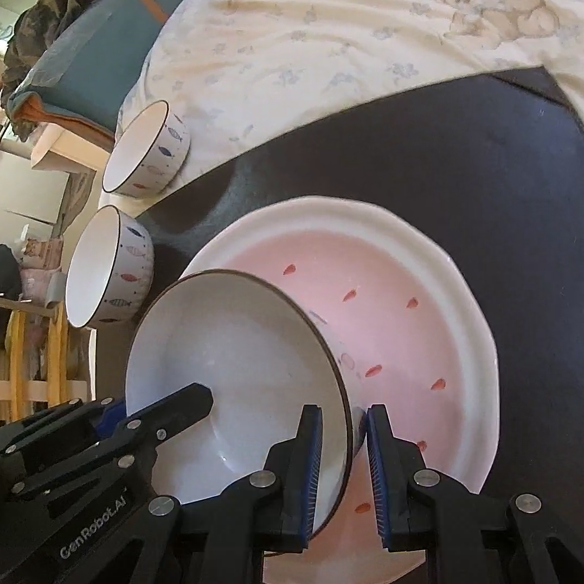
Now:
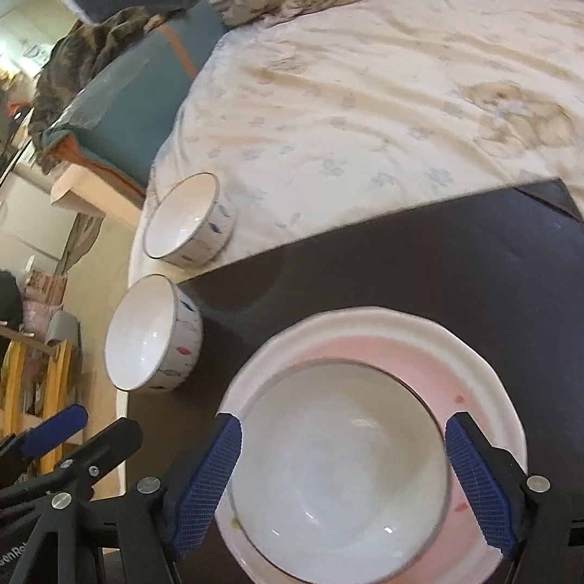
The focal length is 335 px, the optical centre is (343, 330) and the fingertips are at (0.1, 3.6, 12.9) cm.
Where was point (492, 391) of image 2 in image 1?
[458, 301]
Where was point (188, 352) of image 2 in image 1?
[135, 278]
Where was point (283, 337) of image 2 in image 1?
[216, 241]
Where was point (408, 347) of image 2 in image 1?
[358, 243]
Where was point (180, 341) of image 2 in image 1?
[124, 268]
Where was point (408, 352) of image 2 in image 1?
[357, 249]
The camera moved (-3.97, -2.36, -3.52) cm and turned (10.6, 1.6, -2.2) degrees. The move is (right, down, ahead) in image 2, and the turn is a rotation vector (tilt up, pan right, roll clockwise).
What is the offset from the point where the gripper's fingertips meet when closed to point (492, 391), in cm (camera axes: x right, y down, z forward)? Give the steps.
Match in image 1: (458, 301)
Lens distortion: too large to triangulate
Estimated depth ≈ 16.3 cm
Right of the camera ≈ 7.9 cm
Down from the camera ≈ 3.2 cm
From the fingertips = (right, down, depth) - fingertips = (7.9, 3.2, 16.3) - (0.1, 3.6, 12.9) = (7.8, -0.4, 3.4) cm
Would the fingertips close on that exact spot? no
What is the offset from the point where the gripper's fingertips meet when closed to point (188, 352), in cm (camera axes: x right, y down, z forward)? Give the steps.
Match in image 1: (135, 278)
Lens distortion: too large to triangulate
Estimated depth ≈ 26.6 cm
Right of the camera ≈ -13.3 cm
Down from the camera ≈ 1.9 cm
From the fingertips = (right, down, depth) - fingertips = (-13.3, 1.9, 26.6) - (0.1, 3.6, 12.9) = (-13.4, -1.7, 13.7) cm
Would the fingertips close on that exact spot? no
